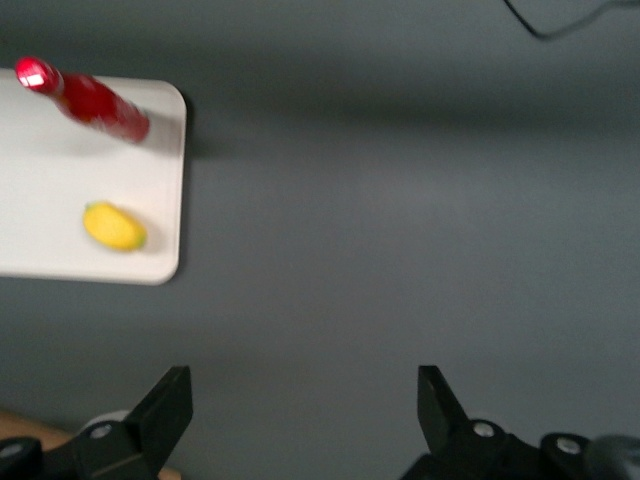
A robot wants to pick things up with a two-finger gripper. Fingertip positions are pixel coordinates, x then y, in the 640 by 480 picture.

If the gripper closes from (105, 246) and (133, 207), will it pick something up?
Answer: Yes

